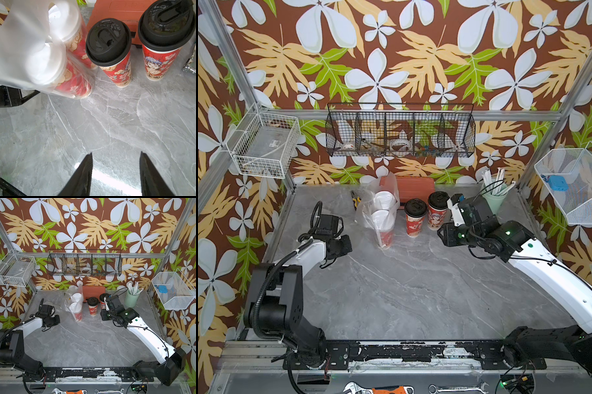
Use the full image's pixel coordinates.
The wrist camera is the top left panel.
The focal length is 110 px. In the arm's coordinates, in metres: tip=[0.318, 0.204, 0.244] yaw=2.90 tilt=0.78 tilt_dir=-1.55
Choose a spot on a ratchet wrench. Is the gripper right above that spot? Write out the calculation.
Ratchet wrench: pixel (194, 50)
Spot straight below the gripper: (134, 141)
Gap right in the image ≈ 0.180 m
Gap up in the image ≈ 0.229 m
Image right, in the arm's axes = (cos(yaw), sin(yaw)) = (cos(2.90), sin(2.90)) = (-0.971, 0.239)
Image up, in the arm's axes = (-sin(yaw), cos(yaw)) = (-0.239, -0.971)
Move = gap right * image right + gap up * image up = 0.180 * (-0.971, 0.239) + 0.229 * (-0.239, -0.971) = (-0.230, -0.179) m
Target = tip + move = (0.318, 0.204) + (-0.230, -0.179) = (0.088, 0.025) m
Length of the move = sqrt((-0.230)^2 + (-0.179)^2) = 0.291 m
Lined up (within 0.02 m)? 0.291 >= 0.02, so no
